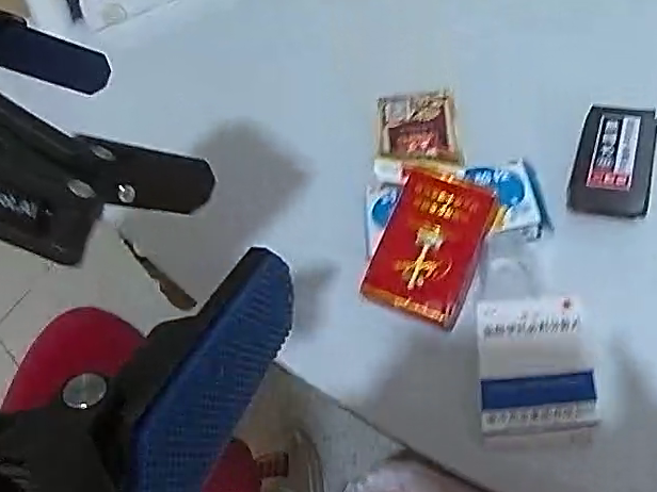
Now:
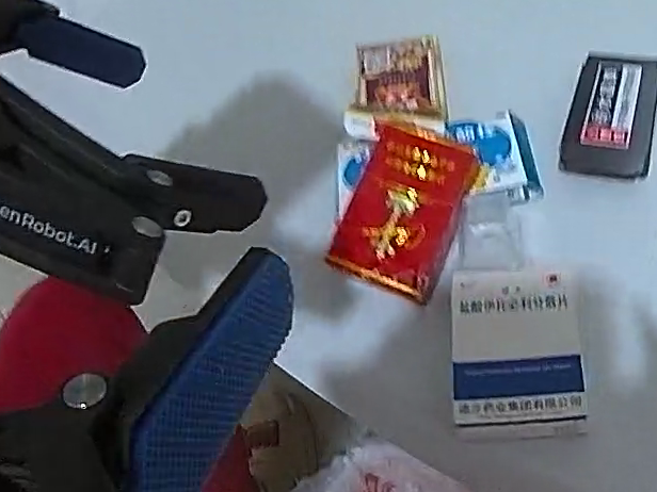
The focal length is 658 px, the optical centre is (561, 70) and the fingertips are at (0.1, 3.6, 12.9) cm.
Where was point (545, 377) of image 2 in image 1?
[562, 389]
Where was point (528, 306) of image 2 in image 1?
[545, 329]
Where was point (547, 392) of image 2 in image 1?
[565, 402]
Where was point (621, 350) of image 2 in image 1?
[629, 365]
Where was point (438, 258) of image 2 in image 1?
[464, 288]
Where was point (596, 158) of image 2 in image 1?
[601, 199]
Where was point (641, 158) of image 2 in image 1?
[641, 198]
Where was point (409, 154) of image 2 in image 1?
[434, 196]
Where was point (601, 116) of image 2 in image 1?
[604, 162]
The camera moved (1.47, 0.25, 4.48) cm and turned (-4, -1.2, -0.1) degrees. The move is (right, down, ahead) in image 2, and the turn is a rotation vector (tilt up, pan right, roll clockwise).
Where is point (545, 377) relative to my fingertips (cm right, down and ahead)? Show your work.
Same point in image 1: (562, 389)
Lens distortion: too large to triangulate
Depth by eye ~ 27.4 cm
Right of the camera ~ -0.8 cm
Down from the camera ~ 13.9 cm
From the fingertips = (right, down, depth) - fingertips = (-0.8, 13.9, 27.4) - (0.1, 3.6, 12.9) = (-0.9, 10.3, 14.5) cm
Between the fingers? no
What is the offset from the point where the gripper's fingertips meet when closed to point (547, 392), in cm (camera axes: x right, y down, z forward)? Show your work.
Same point in image 1: (565, 402)
Lens distortion: too large to triangulate
Depth by eye ~ 26.8 cm
Right of the camera ~ -0.6 cm
Down from the camera ~ 14.4 cm
From the fingertips = (right, down, depth) - fingertips = (-0.6, 14.4, 26.8) - (0.1, 3.6, 12.9) = (-0.7, 10.8, 13.9) cm
Between the fingers? no
